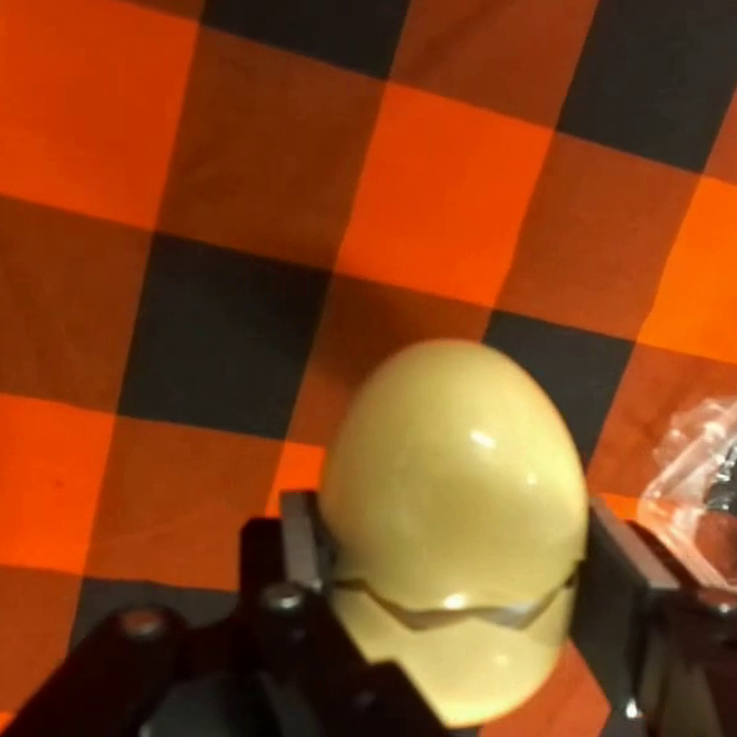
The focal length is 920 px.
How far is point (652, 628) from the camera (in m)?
0.132
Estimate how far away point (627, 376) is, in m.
0.230
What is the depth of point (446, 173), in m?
0.198
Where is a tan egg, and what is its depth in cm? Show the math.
Location: (454, 465)
Edge pixels: (430, 341), (484, 723)
Span in the image = sqrt((484 - 430)^2 + (723 - 341)^2) = 386 px
Actual span ≈ 6.6 cm
Distance from the camera = focal length * actual span / span in the image = 920 * 6.6 / 386 = 15.7 cm
